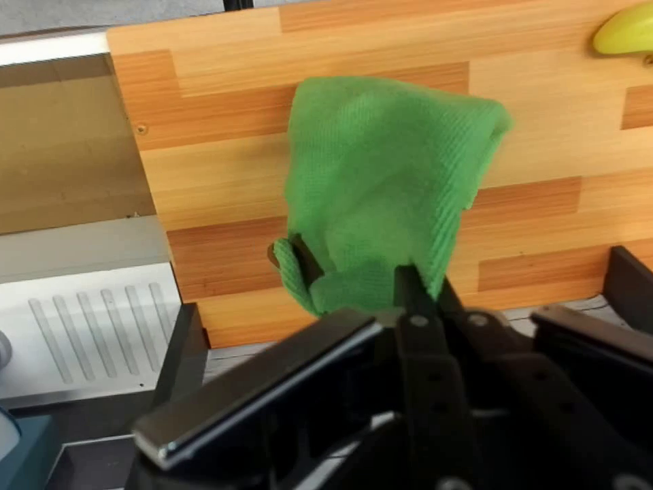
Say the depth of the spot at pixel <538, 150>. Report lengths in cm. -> Its depth is about 35.0cm.
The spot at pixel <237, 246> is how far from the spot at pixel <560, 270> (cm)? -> Just about 25.5cm.
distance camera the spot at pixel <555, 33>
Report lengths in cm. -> It's about 31.5cm away.
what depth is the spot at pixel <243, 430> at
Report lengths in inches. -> The depth is 3.6in.
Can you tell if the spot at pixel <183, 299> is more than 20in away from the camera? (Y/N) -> N
